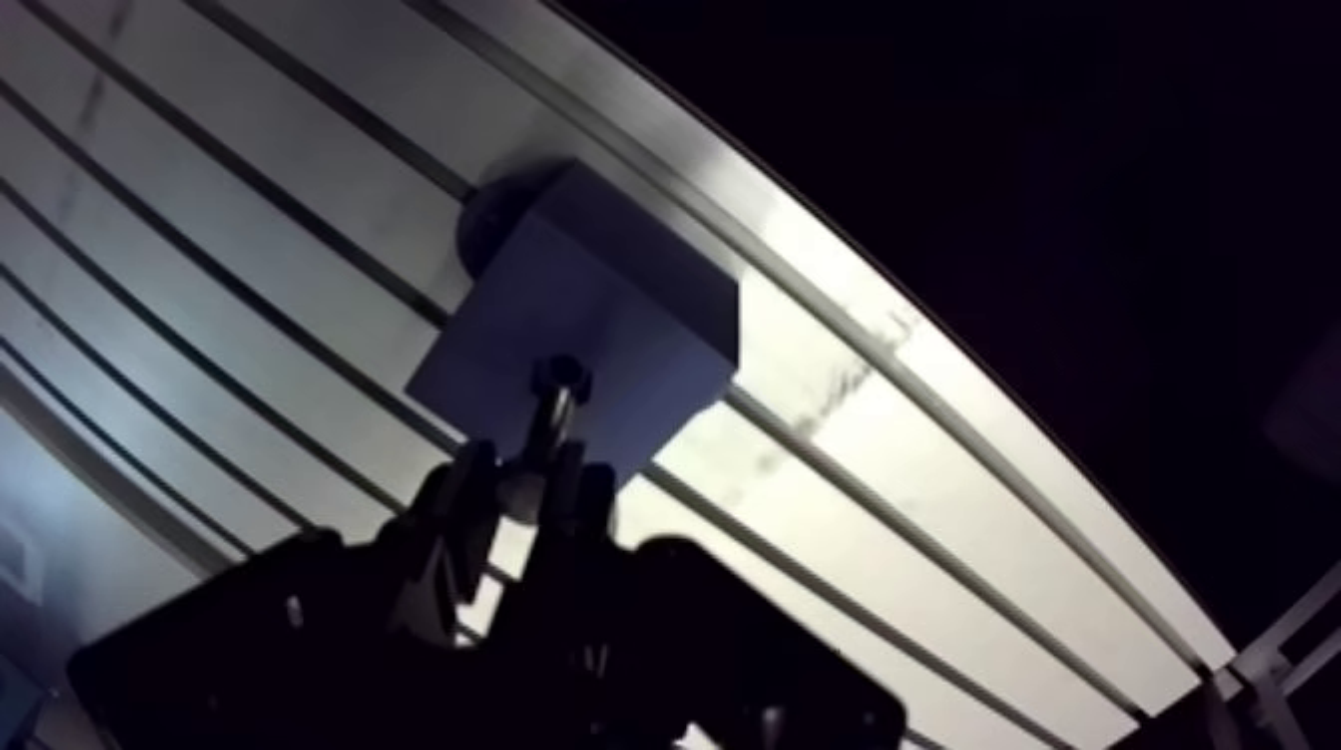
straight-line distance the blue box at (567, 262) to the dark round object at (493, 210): 7.1 cm
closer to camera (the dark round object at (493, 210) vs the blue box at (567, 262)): The blue box
